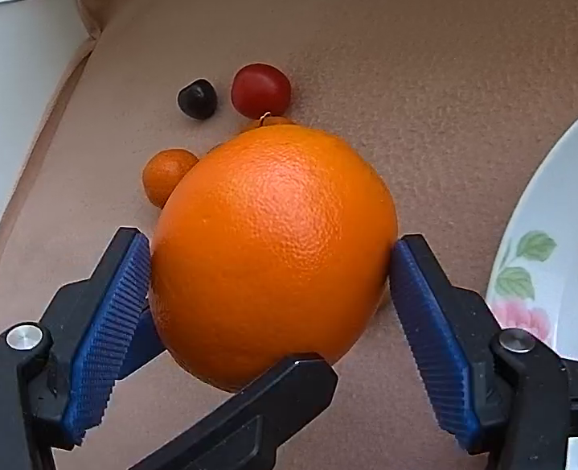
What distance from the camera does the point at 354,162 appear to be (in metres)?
0.122

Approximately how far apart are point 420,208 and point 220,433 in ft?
0.463

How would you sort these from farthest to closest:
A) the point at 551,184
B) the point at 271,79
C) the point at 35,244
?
the point at 35,244 → the point at 271,79 → the point at 551,184

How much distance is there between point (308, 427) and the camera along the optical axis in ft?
0.680

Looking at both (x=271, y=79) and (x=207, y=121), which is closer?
(x=271, y=79)

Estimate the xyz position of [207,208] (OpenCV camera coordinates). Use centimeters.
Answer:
(-1.9, -0.6, 11.4)

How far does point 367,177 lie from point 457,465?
4.82 inches

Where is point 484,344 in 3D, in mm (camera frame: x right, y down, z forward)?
(33, 20, 80)

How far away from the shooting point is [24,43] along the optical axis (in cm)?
38.6

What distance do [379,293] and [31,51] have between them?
417mm

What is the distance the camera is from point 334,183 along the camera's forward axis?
0.115 meters

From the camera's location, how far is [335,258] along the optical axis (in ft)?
0.365

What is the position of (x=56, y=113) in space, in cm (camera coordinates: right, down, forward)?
(-22.2, -10.7, 42.6)

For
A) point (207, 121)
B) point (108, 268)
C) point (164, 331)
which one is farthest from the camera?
point (207, 121)

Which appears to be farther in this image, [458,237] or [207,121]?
[207,121]

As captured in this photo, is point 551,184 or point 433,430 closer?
point 551,184

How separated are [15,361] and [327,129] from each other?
0.209 m

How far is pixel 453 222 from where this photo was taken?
0.202 metres

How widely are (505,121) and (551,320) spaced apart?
0.302ft

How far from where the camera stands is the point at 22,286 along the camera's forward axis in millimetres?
371

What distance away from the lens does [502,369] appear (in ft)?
0.250

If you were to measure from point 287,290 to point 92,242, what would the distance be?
265mm

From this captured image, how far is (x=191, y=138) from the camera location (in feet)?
1.024
